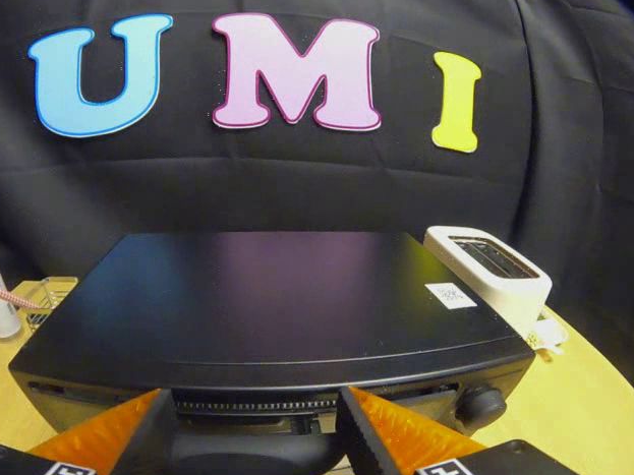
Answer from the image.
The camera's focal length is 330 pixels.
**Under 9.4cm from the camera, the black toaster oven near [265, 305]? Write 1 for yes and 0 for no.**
0

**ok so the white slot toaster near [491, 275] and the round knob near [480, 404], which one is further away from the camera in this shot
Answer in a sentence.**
In terms of distance to the camera, between the white slot toaster near [491, 275] and the round knob near [480, 404] the larger belongs to the white slot toaster.

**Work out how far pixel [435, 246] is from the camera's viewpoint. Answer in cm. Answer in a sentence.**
The depth of pixel [435, 246] is 48.0cm.

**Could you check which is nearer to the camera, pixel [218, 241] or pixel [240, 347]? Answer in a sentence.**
Depth-wise, of pixel [218, 241] and pixel [240, 347], the nearer is pixel [240, 347].

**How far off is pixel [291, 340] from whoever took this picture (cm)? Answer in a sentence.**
From where the picture was taken, pixel [291, 340] is about 17.9cm away.

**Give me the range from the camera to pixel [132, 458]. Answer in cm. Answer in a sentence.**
The depth of pixel [132, 458] is 6.9cm.

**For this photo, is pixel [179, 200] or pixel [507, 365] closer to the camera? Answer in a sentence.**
When pixel [179, 200] and pixel [507, 365] are compared by distance to the camera, the closer is pixel [507, 365].

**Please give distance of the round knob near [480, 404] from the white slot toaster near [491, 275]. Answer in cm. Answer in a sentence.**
The Euclidean distance from the round knob near [480, 404] to the white slot toaster near [491, 275] measures 21.8cm.

